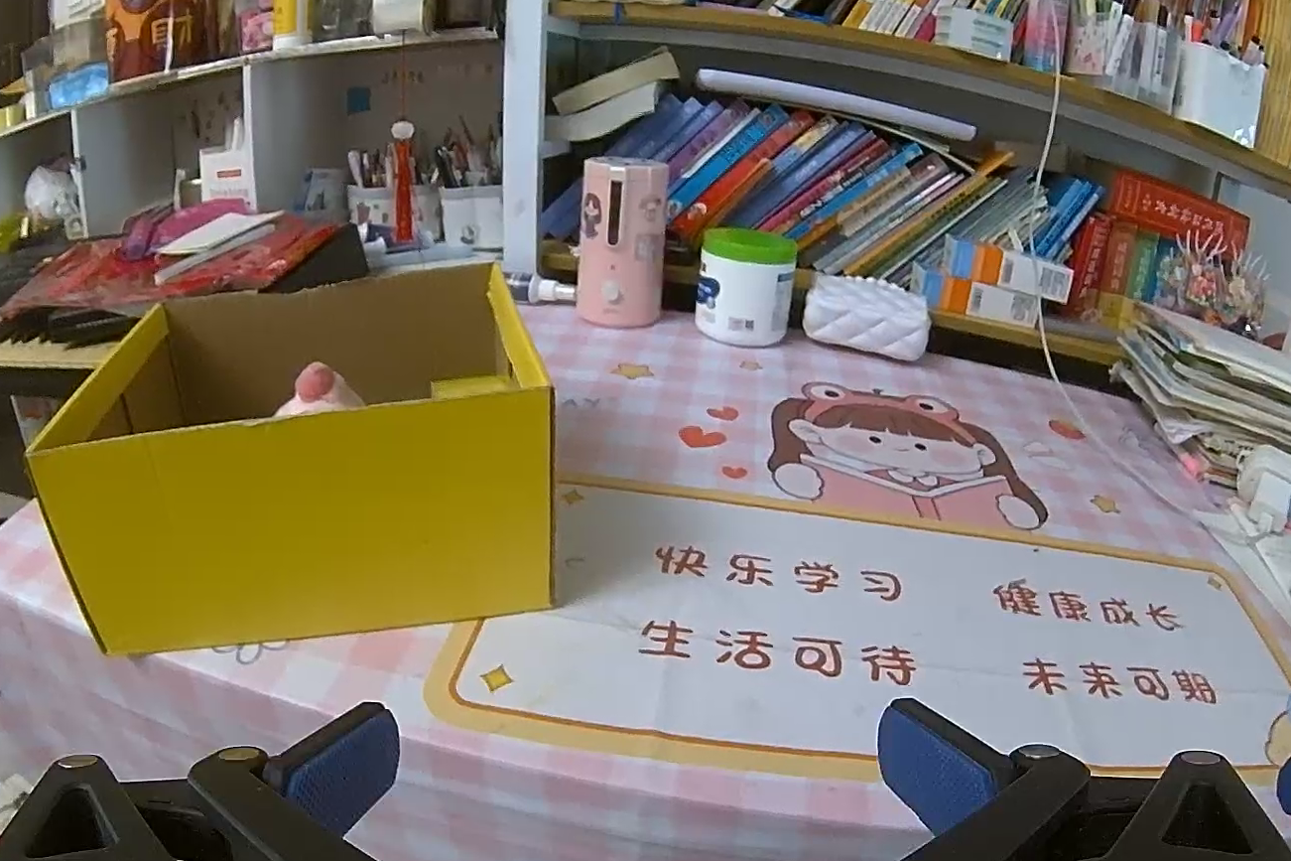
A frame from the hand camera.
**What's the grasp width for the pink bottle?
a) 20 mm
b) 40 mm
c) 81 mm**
c) 81 mm

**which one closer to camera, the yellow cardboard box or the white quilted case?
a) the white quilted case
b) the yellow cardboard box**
b) the yellow cardboard box

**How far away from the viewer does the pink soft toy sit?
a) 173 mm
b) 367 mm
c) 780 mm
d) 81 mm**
b) 367 mm

